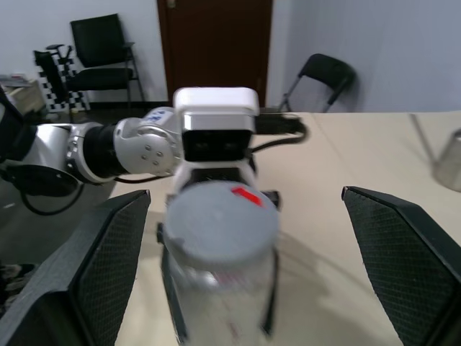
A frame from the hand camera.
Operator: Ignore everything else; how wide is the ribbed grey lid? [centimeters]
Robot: 4.6 cm.
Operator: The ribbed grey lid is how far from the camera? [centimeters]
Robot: 11.5 cm.
